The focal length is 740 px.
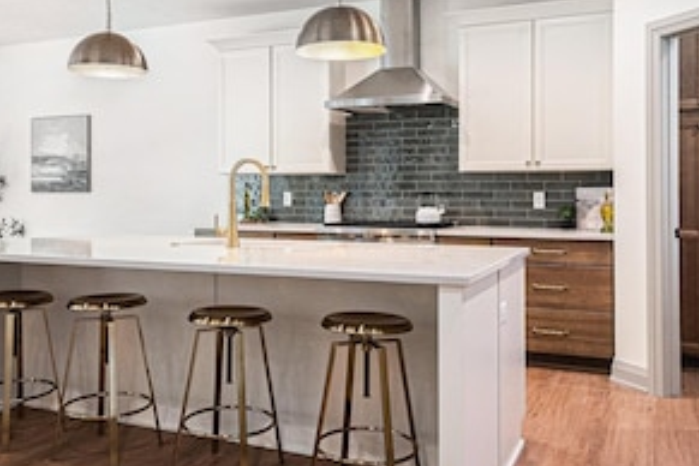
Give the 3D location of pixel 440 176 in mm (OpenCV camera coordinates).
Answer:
(710, -454, 5811)

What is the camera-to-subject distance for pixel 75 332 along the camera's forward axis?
12.3 feet

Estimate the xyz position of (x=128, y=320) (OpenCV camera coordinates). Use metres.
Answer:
(-1.10, 0.43, 3.63)

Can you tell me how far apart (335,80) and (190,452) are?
3292 mm

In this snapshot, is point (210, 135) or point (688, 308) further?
point (210, 135)

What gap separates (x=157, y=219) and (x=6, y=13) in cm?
228

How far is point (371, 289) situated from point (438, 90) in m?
2.55

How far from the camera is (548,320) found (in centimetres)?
493

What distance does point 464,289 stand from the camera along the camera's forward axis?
2457 millimetres

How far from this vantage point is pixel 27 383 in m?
3.85

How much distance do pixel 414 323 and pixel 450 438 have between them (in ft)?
2.22

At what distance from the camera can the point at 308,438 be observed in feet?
10.9

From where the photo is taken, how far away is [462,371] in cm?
246

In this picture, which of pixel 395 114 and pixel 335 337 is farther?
pixel 395 114

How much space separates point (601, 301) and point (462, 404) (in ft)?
8.52

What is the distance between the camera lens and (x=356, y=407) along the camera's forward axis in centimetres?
321

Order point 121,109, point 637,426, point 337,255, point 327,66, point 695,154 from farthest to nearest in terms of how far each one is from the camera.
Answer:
point 121,109 → point 327,66 → point 695,154 → point 637,426 → point 337,255

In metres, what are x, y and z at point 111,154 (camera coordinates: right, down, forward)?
(-2.38, -0.79, 7.21)

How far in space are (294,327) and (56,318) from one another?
1.39 meters

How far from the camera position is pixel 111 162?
721 cm

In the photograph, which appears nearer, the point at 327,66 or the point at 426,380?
the point at 426,380

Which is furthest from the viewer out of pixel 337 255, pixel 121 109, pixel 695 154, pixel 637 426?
pixel 121 109

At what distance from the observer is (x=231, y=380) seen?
3428 millimetres
